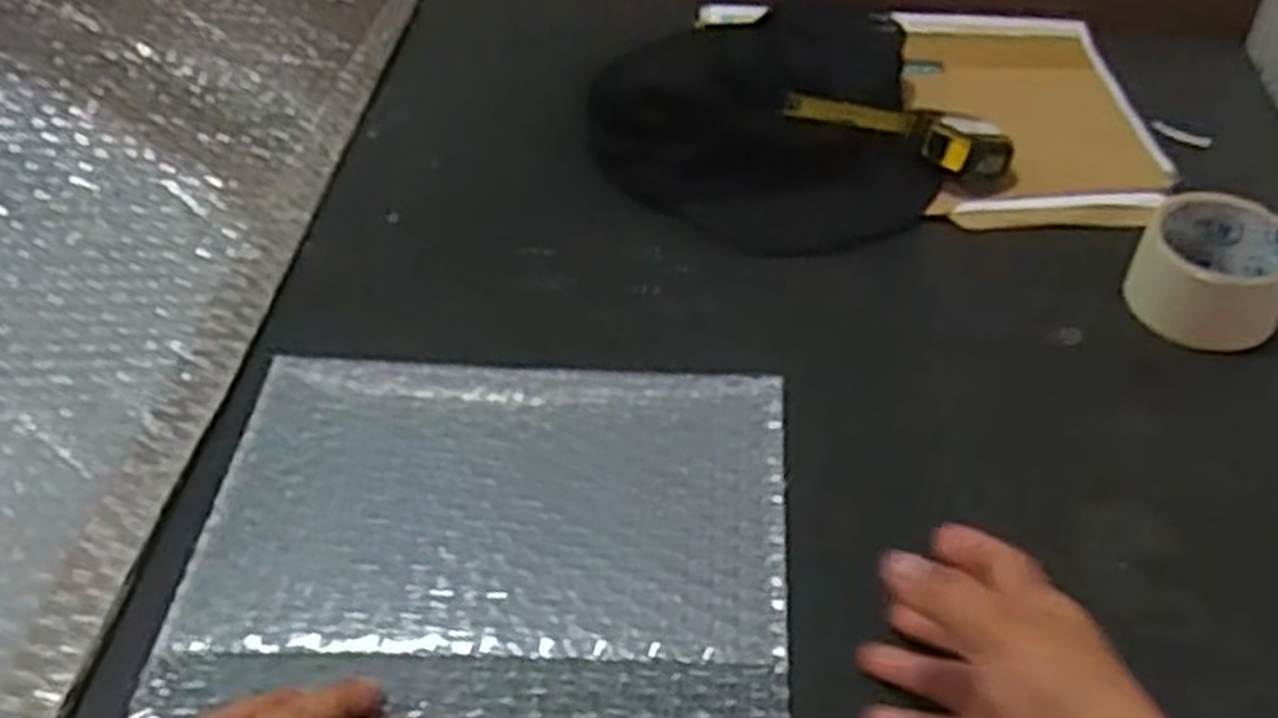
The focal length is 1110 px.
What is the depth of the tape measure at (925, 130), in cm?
68.9
